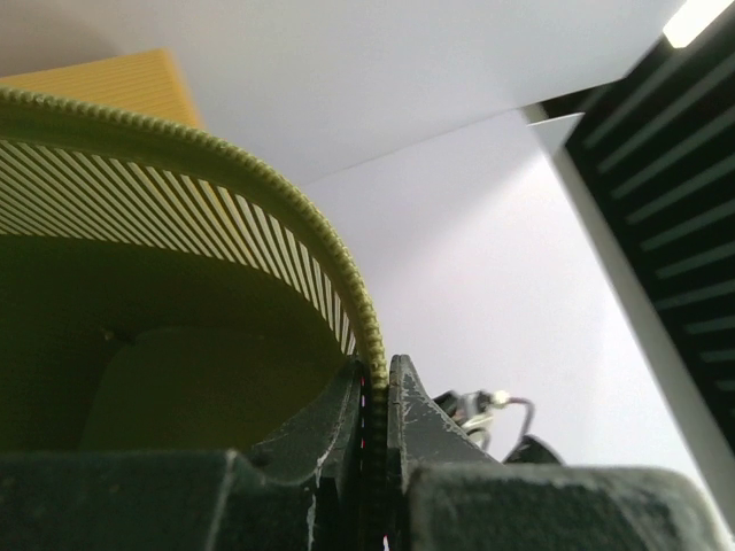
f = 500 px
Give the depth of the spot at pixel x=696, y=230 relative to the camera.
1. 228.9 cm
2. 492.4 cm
1. 228.9 cm

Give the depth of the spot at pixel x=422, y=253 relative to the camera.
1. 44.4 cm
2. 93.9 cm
2. 93.9 cm

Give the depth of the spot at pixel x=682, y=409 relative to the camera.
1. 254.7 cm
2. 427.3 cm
1. 254.7 cm

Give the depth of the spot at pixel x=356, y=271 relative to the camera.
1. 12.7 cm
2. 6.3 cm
1. 12.7 cm

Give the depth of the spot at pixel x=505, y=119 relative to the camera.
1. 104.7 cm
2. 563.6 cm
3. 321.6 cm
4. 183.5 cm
1. 104.7 cm

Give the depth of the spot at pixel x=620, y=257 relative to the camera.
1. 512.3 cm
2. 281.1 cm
2. 281.1 cm

